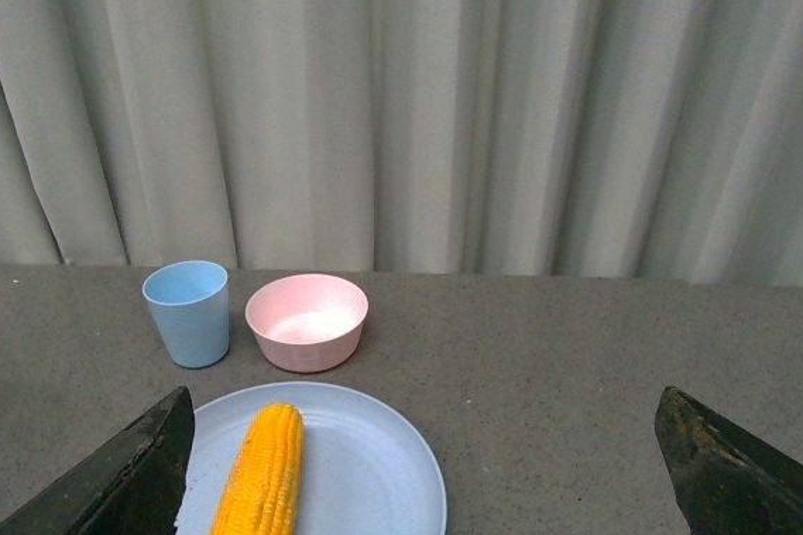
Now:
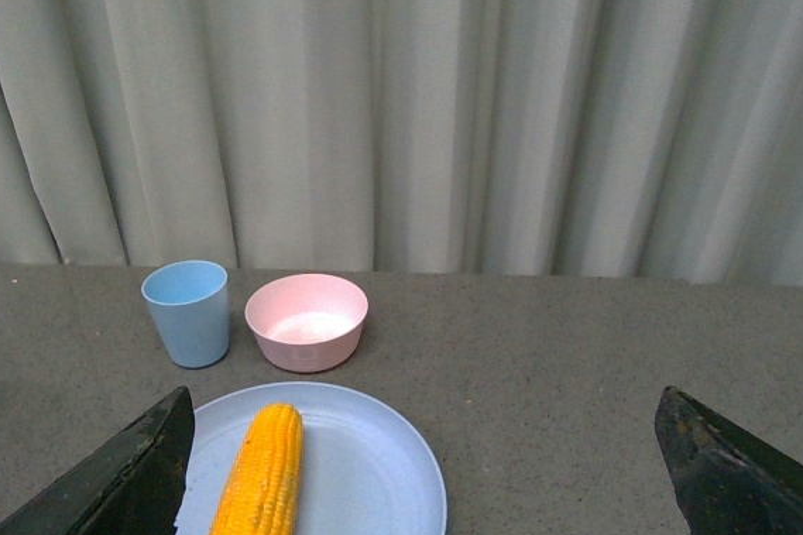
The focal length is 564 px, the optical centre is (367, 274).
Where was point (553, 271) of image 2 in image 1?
[553, 272]
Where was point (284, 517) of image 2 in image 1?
[284, 516]
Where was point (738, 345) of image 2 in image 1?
[738, 345]
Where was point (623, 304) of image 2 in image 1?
[622, 304]
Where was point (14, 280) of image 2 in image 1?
[15, 280]
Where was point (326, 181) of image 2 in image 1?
[326, 181]
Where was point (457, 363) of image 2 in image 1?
[457, 363]
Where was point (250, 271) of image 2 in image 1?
[250, 272]
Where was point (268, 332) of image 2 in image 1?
[268, 332]
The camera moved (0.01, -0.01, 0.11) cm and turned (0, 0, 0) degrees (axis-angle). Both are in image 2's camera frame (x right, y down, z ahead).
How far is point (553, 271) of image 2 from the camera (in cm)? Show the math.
In image 1: (553, 272)
Lens distortion: small
Corrected for the turn = (553, 272) rotated by (0, 0, 0) degrees = (553, 272)
Parallax in y = 272 - 271 = 1 px, too small to triangulate
Depth by eye ≈ 73.6 cm
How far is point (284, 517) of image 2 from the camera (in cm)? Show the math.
In image 1: (284, 516)
Lens distortion: small
Corrected for the turn = (284, 516) rotated by (0, 0, 0) degrees = (284, 516)
Parallax in y = 516 - 517 = -1 px, too small to triangulate
Depth by eye ≈ 35.5 cm
